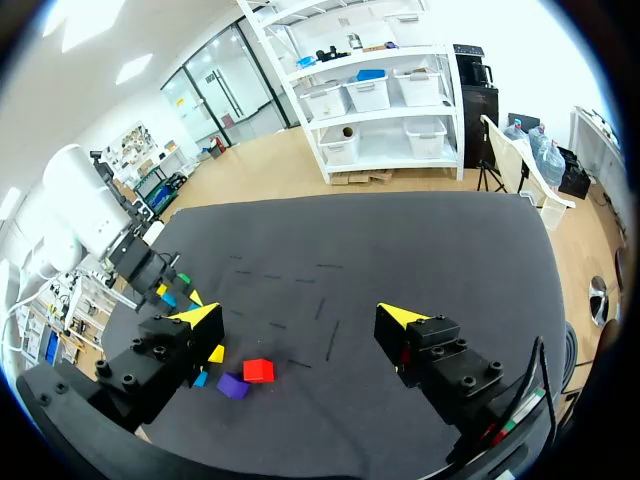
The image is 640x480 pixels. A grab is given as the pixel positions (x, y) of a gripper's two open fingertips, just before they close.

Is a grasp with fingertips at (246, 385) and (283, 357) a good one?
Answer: No

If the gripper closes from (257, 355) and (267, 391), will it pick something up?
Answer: Yes

